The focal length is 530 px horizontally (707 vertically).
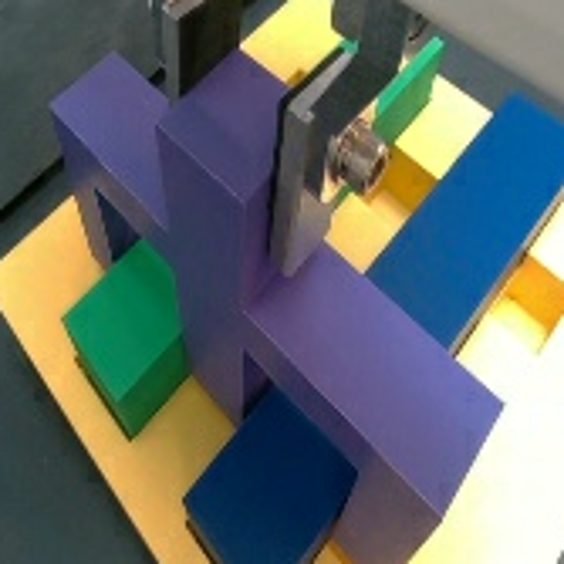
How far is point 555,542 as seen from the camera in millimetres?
196

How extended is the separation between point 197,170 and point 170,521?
110 millimetres

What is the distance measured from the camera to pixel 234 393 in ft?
0.617

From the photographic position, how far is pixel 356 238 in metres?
0.247

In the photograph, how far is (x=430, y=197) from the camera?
0.735 ft

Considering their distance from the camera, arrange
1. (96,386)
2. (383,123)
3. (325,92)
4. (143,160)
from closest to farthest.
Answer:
(325,92) → (143,160) → (96,386) → (383,123)

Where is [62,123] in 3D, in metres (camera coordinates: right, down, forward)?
(-0.076, -0.042, 0.177)

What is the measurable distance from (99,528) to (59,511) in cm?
2.2

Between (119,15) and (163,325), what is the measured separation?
8.62 inches

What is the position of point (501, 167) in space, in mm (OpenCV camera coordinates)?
(90, -35, 231)

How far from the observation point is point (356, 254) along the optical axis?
0.243 m

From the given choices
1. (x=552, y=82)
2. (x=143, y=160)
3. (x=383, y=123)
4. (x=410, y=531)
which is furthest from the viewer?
(x=383, y=123)

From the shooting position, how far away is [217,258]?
14.2 centimetres

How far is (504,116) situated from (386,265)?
0.083 metres

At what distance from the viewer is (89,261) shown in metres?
0.238

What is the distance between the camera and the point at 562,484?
0.671 ft

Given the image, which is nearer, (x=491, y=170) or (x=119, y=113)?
(x=119, y=113)

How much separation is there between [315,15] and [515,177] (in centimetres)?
14.2

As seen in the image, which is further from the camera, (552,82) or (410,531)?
(410,531)

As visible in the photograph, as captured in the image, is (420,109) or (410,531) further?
(420,109)

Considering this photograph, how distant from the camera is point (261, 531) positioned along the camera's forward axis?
0.163m

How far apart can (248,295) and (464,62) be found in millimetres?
297

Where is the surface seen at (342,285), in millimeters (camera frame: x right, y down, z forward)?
(17, 1, 154)
